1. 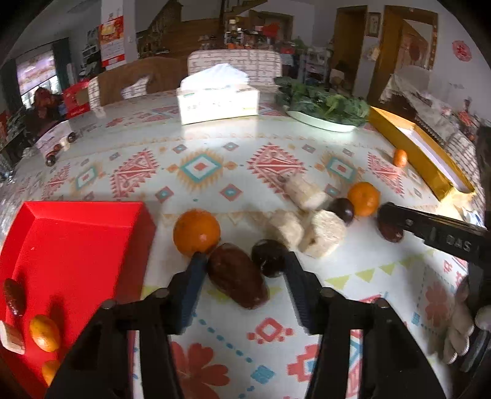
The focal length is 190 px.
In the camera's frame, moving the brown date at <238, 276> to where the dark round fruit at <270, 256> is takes 20 mm to the right, 9 mm up and 12 mm forward.
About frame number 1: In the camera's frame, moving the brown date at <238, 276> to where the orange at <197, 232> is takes 27 mm to the left, 25 mm up and 12 mm forward.
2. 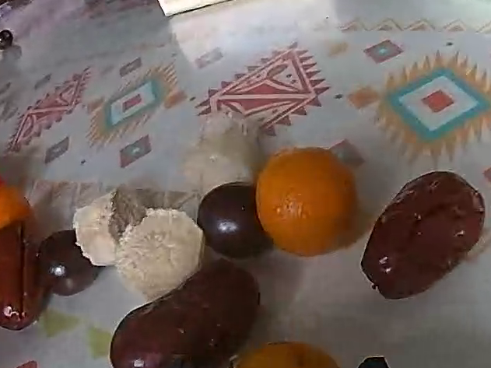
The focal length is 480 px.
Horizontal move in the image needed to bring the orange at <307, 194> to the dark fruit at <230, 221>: left.
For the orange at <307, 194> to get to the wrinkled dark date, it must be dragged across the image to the right.
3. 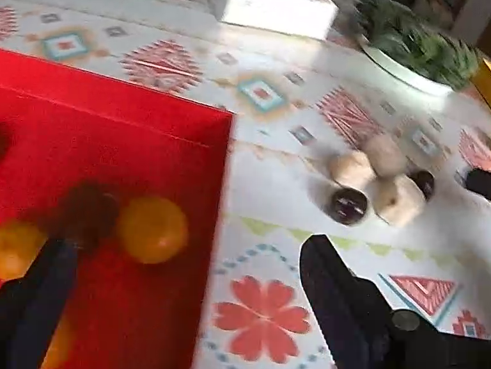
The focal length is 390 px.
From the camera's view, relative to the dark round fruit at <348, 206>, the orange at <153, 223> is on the left.
